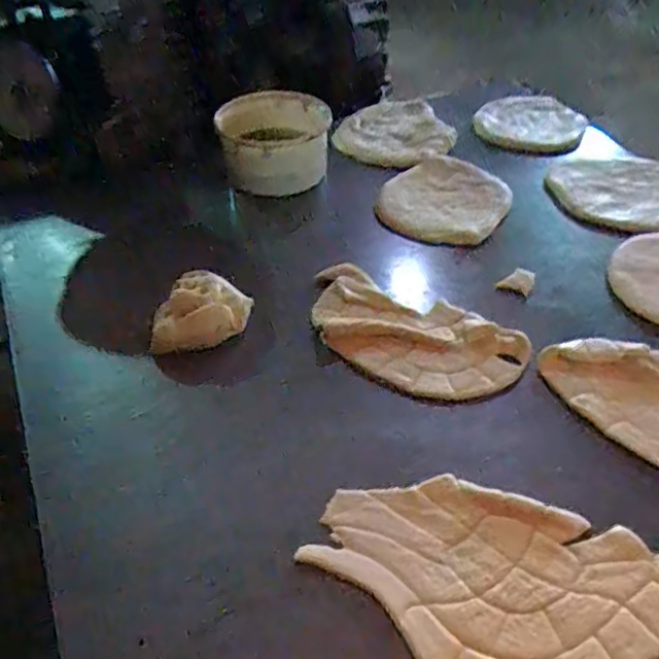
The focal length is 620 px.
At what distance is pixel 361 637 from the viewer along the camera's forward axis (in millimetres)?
613

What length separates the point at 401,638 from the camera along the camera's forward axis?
0.605 m

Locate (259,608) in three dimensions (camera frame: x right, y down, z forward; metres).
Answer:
(-0.073, 0.292, 0.647)

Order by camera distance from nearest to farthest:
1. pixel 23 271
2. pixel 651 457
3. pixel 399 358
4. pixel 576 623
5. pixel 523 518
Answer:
pixel 576 623
pixel 523 518
pixel 651 457
pixel 399 358
pixel 23 271

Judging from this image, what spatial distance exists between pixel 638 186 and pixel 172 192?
928mm

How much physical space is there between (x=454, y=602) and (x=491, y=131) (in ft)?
3.539

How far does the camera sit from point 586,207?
1168 millimetres

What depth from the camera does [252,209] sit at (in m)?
1.282

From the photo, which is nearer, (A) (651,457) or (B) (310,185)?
(A) (651,457)

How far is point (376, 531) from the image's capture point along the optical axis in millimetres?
693

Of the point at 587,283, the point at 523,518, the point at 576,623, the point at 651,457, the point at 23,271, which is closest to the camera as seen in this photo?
the point at 576,623

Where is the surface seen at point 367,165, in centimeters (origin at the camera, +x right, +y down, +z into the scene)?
(8.1, -35.6, 133.9)

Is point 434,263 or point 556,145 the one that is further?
point 556,145

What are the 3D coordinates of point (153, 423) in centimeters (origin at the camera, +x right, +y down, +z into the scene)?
(-23.6, 12.6, 82.9)

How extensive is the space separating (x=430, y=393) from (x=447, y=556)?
242 millimetres

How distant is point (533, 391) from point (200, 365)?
0.486m

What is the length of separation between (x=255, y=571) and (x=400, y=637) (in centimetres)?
17.0

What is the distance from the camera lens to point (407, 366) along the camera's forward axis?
887 millimetres

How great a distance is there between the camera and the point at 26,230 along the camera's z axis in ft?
3.655

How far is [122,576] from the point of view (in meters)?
0.679

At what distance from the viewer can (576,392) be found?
0.833 meters

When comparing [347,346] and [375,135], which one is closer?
[347,346]

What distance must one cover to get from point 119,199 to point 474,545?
96.9cm
